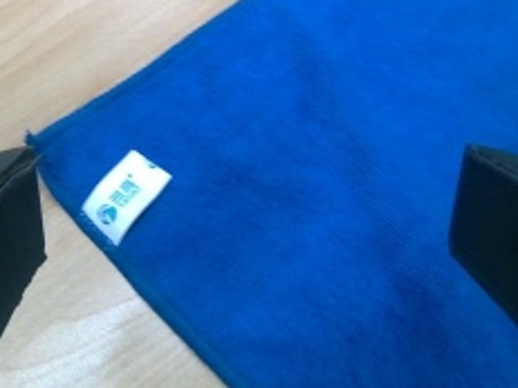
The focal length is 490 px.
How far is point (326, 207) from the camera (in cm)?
19.4
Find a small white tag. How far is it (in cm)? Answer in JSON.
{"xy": [128, 189], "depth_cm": 19.4}
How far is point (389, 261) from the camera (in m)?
0.18
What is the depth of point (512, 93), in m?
0.22
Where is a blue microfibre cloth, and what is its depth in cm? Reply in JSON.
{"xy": [445, 34], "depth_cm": 23.8}
